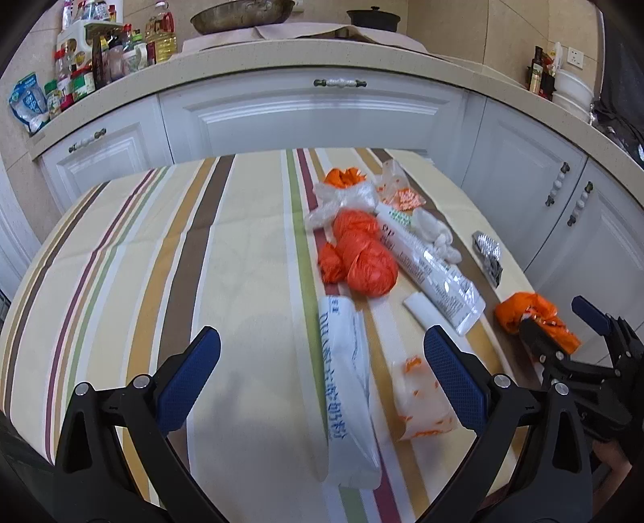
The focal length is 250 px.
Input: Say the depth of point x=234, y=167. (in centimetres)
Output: 38.2 centimetres
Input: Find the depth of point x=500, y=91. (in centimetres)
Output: 40.0 centimetres
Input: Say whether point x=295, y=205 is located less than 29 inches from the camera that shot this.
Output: yes
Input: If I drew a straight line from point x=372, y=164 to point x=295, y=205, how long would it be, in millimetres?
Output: 179 millimetres
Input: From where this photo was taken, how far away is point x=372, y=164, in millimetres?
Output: 395 millimetres
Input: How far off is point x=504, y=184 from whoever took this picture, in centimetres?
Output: 52.6 centimetres
